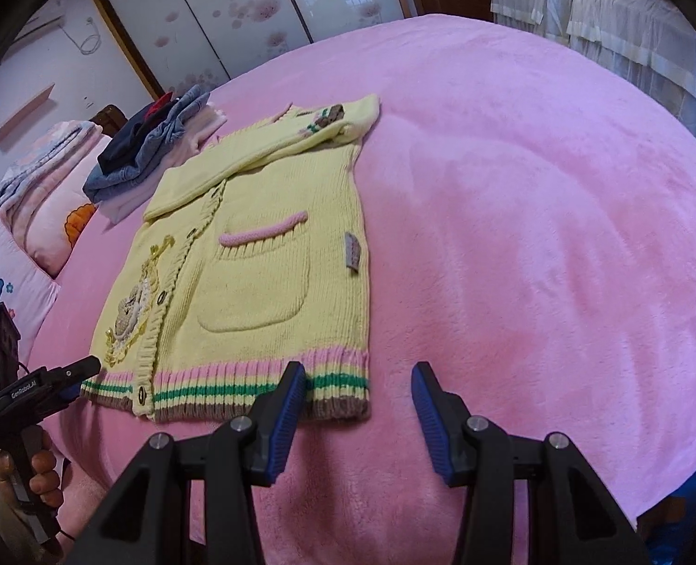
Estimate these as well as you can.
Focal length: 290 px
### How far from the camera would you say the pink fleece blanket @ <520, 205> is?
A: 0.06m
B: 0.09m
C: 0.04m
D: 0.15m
D

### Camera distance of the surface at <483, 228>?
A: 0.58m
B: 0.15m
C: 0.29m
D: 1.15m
B

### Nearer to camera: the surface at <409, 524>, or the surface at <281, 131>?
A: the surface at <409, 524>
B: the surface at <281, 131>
A

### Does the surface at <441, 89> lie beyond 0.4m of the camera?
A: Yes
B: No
B

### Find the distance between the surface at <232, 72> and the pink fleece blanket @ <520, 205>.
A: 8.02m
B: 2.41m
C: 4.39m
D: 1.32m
B

